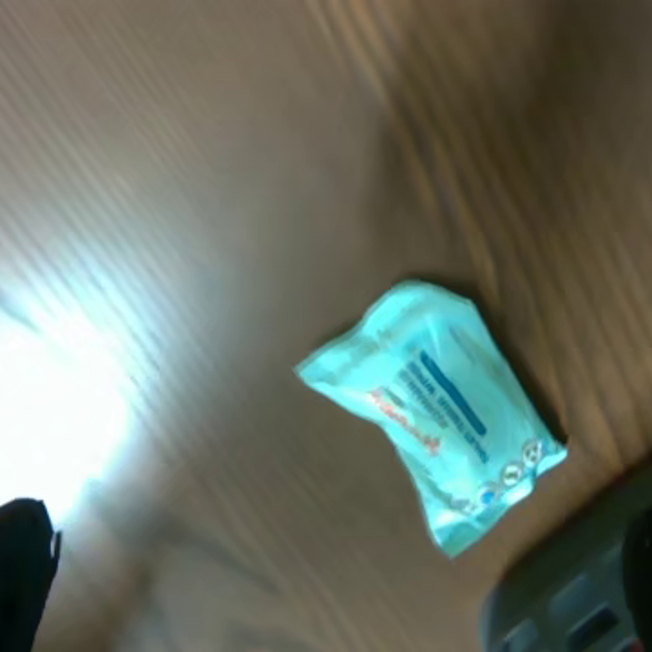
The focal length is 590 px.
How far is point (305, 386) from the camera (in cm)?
29.8
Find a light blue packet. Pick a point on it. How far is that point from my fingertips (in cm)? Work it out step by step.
Where the fingertips would meet: at (331, 535), depth ≈ 9.5 cm
Light blue packet: at (415, 372), depth ≈ 26.9 cm
Ahead = object depth - fingertip depth = 26.9 - 9.5 = 17.4 cm
Right of the fingertips ≈ 3.6 cm
Down from the fingertips ≈ -1.3 cm
Distance = sqrt(ahead^2 + right^2 + down^2) = sqrt(17.4^2 + 3.6^2 + (-1.3)^2) = 17.8 cm
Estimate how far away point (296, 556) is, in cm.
32.1
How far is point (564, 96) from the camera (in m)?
0.277
